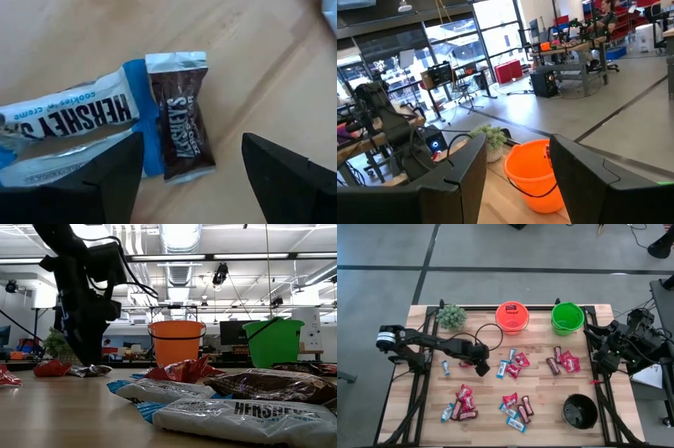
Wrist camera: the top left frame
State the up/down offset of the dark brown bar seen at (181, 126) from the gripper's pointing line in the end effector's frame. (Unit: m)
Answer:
Up 0.005 meters.
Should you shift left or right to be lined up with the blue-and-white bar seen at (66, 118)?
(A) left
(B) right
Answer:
A
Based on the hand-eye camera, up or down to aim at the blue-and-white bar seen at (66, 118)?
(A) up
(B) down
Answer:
A
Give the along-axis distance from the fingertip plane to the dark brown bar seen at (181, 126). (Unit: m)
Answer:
0.007 meters.
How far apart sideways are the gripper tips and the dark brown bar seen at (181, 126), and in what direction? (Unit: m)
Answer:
Left 0.006 meters.
